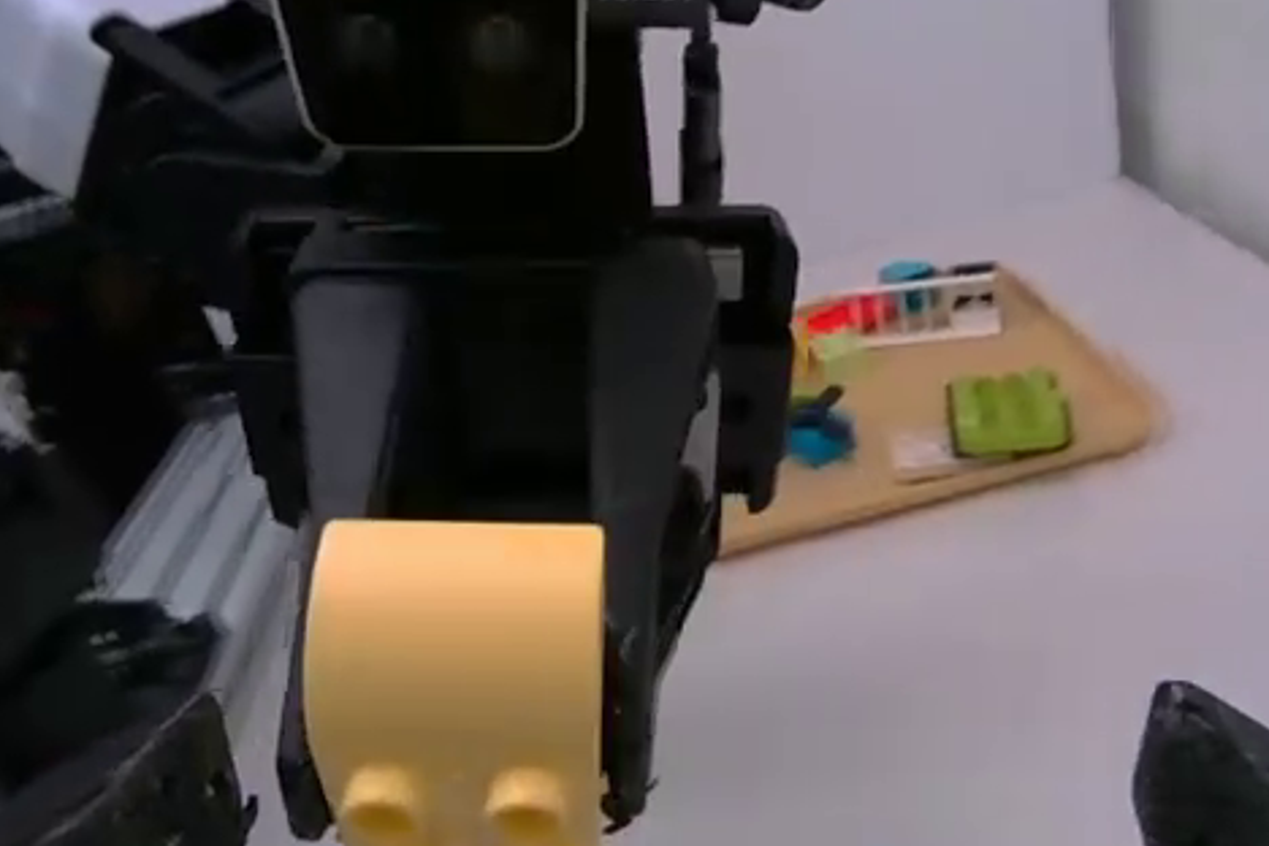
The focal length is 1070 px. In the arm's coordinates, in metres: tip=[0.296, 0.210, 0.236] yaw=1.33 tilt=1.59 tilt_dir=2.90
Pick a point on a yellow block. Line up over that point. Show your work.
Yellow block: pixel (454, 671)
Spot straight below the gripper: below the image
Error right in the image ~ -0.026 m
Error up in the image ~ 0.017 m
Image right, in the arm's axes = (cos(yaw), sin(yaw)) = (cos(1.33), sin(1.33)) = (0.238, 0.971)
Image up, in the arm's axes = (-sin(yaw), cos(yaw)) = (-0.971, 0.238)
Move = error right * image right + error up * image up = -0.026 * (0.238, 0.971) + 0.017 * (-0.971, 0.238) = (-0.023, -0.021) m
New position = tip + move = (0.296, 0.210) + (-0.023, -0.021) = (0.273, 0.189) m
Length of the move = sqrt((-0.023)**2 + (-0.021)**2) = 0.031 m
Lined up already (within 0.02 m)? 0.031 >= 0.02, so no
